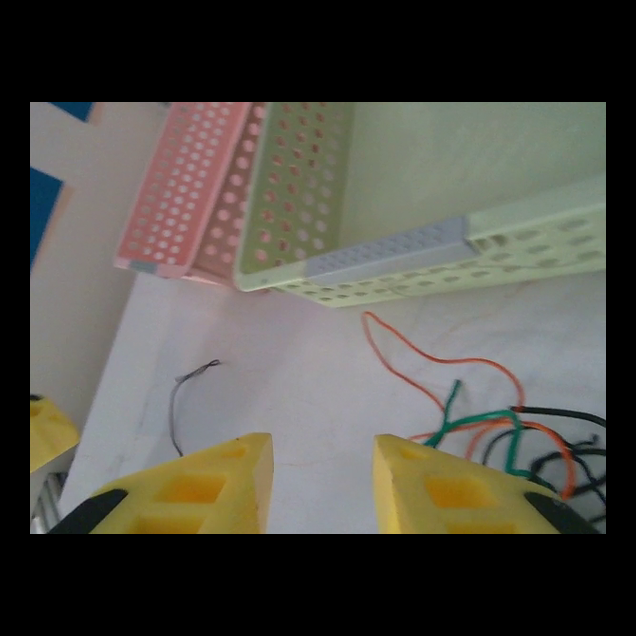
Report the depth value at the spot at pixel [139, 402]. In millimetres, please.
Roughly 470 mm
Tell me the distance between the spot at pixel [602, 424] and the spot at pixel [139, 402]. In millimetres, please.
Roughly 473 mm
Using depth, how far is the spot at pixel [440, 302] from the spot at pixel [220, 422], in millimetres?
Roughly 225 mm
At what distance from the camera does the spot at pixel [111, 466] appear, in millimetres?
Roughly 477 mm
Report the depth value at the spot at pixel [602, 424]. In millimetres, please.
Roughly 150 mm
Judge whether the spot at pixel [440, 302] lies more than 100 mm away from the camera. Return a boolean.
True
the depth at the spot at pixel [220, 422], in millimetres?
Roughly 337 mm
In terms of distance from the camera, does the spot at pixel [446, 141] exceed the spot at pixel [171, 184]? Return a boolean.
False
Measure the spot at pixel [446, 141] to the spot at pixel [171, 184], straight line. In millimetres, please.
Roughly 339 mm
